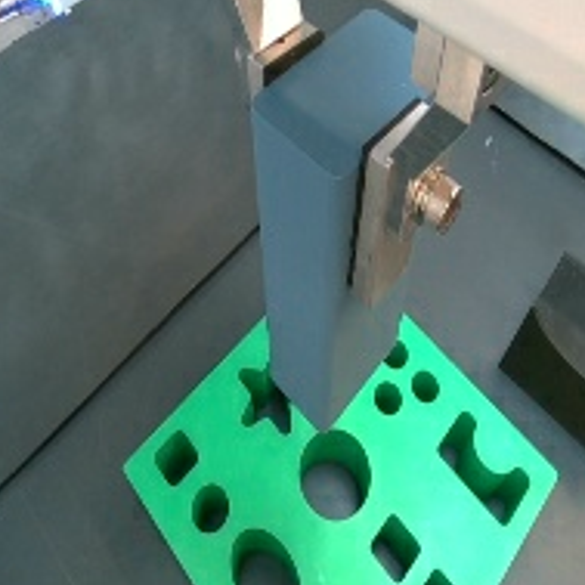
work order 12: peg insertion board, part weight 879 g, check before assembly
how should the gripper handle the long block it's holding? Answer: keep a firm, even grip on both sides and lower it slowly so it doesn't tilt or slip.
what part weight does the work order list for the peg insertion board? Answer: 879 g
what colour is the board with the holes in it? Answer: the board is bright green.
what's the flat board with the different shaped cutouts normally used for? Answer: fitting matching shaped pegs into holes
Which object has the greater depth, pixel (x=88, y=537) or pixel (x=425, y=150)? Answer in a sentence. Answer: Pixel (x=88, y=537), it's more distant.
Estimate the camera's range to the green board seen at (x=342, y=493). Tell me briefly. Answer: 38.8 cm.
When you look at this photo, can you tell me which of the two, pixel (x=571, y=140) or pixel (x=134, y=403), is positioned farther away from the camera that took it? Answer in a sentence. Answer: Pixel (x=571, y=140) is deeper.
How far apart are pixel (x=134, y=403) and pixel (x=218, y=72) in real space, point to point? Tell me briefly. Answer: About 24.1 cm, straight-line.
